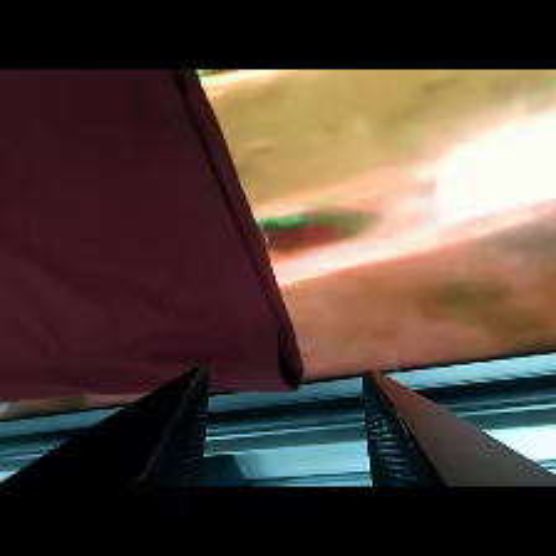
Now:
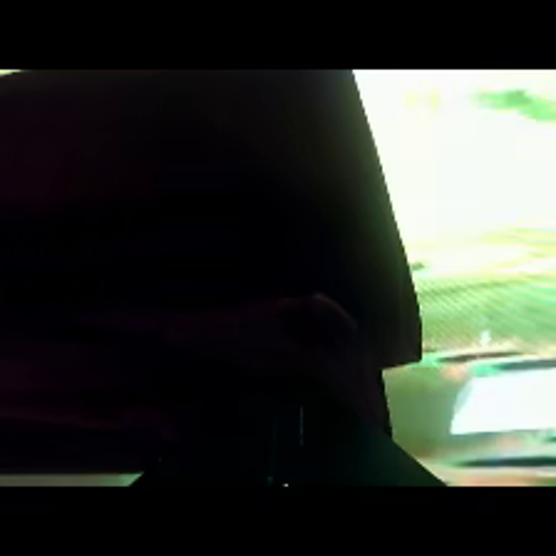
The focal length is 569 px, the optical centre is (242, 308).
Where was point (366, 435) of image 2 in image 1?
on the gripper
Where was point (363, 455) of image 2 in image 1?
on the gripper
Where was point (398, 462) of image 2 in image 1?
on the gripper
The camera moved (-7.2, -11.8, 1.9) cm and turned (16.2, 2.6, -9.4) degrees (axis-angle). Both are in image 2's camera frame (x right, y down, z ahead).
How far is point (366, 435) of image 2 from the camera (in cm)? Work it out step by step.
In image 1: it moves with the camera, so can't triangulate
Depth ≈ 12.4 cm
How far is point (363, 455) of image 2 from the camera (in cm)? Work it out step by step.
In image 1: it moves with the camera, so can't triangulate
Depth ≈ 11.4 cm
